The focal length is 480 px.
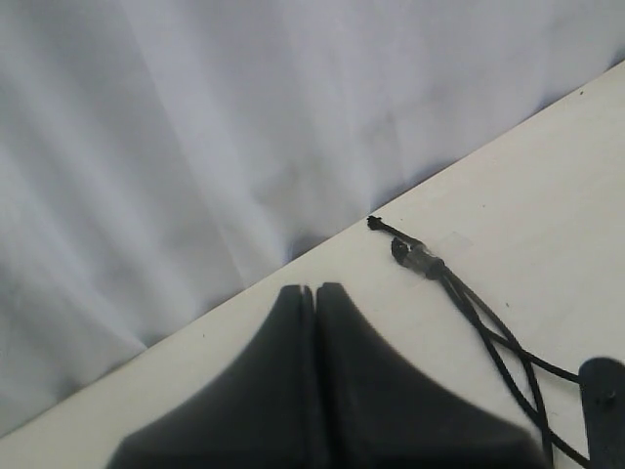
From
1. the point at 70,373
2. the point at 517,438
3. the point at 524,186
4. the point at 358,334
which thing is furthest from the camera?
the point at 524,186

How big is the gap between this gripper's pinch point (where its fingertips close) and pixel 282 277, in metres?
0.474

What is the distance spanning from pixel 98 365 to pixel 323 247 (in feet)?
0.949

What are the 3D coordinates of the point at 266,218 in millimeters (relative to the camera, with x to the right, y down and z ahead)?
(-52, 7, 562)

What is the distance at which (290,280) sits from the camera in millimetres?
582

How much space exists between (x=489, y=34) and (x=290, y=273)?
0.381 meters

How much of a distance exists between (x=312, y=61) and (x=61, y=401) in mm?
456

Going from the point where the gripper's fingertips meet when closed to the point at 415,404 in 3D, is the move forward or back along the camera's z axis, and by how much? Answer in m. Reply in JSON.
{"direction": "back", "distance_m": 0.055}

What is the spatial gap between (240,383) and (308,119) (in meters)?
0.470

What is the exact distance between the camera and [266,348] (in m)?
0.084

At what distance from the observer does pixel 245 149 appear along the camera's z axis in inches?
19.86

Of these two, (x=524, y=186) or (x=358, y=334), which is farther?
(x=524, y=186)

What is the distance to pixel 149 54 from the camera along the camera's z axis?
41.1 centimetres

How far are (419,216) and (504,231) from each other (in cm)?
10.2

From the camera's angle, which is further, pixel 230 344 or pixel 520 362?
pixel 230 344

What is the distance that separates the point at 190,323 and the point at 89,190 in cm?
20.8

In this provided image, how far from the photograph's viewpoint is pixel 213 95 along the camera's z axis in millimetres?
458

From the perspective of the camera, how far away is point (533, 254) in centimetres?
51.8

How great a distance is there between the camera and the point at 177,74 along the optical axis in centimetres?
43.1

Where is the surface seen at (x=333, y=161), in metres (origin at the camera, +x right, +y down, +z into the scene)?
(0.027, -0.061, 0.571)

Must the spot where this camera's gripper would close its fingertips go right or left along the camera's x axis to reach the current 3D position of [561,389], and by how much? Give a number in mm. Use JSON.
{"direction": "right", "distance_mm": 207}

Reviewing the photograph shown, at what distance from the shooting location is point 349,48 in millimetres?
508

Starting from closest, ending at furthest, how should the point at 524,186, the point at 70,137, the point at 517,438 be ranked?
the point at 517,438 < the point at 70,137 < the point at 524,186

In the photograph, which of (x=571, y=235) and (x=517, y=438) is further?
(x=571, y=235)

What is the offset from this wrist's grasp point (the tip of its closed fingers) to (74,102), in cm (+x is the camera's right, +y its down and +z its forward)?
(-19.7, -12.4, 28.3)

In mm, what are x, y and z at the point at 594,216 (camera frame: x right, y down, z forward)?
(313, 4, 536)

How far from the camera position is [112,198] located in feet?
1.505
